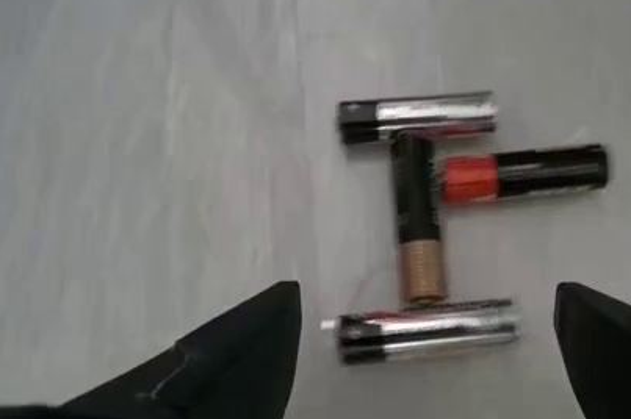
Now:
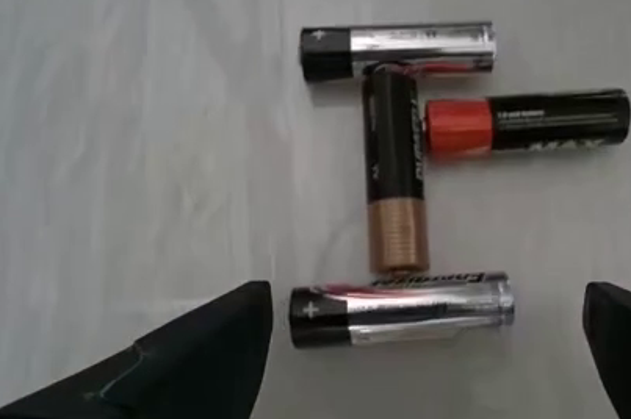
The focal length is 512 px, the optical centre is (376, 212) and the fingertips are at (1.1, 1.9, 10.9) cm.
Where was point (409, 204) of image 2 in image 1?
[431, 244]
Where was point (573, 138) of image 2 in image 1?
[564, 185]
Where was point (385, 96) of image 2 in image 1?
[409, 156]
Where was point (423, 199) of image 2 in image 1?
[441, 240]
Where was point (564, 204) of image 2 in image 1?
[559, 239]
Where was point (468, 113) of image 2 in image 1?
[477, 167]
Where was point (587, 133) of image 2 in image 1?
[575, 181]
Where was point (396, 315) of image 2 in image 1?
[422, 335]
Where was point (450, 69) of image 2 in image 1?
[460, 131]
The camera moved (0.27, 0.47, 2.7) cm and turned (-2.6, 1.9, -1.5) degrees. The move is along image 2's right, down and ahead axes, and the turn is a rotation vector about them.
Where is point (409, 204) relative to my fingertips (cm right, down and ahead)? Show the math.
In image 1: (431, 244)
Lens distortion: small
With the camera's turn undone = (431, 244) rotated by (2.6, -1.9, 1.5) degrees = (413, 222)
Shift in y = 222 − 204 = 18 px
Pixels from centre = 222 − 212 = 10 px
Depth = (focal length × move down − pixels from centre × move ahead) / shift = (512 × 0.47 − 10 × 2.7) / 18 = (240.64 − 27) / 18 = 213.64 / 18 = 11.9 cm
Right of the camera = (x − centre x) × depth / focal length = (409 − 376) × 11.9 / 512 = 0.8 cm
Down from the camera = (y − centre y) × depth / focal length = (204 − 212) × 11.9 / 512 = -0.2 cm
Offset = (right, down, depth) − fingertips = (0.8, -0.2, 11.9) − (1.1, 1.9, 10.9) = (-0.3, -2.1, 1.0) cm
Between the fingers? no
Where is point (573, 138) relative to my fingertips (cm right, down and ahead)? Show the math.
In image 1: (564, 185)
Lens distortion: small
With the camera's turn undone = (564, 185) rotated by (2.6, -1.9, 1.5) degrees = (546, 167)
Shift in y = 167 − 138 = 29 px
Pixels from centre = 167 − 212 = -45 px
Depth = (focal length × move down − pixels from centre × move ahead) / shift = (512 × 0.47 − (-45) × 2.7) / 29 = (240.64 − (-121.5)) / 29 = 362.14 / 29 = 12.5 cm
Right of the camera = (x − centre x) × depth / focal length = (573 − 376) × 12.5 / 512 = 4.8 cm
Down from the camera = (y − centre y) × depth / focal length = (138 − 212) × 12.5 / 512 = -1.8 cm
Offset = (right, down, depth) − fingertips = (4.8, -1.8, 12.5) − (1.1, 1.9, 10.9) = (3.7, -3.7, 1.6) cm
Between the fingers? no
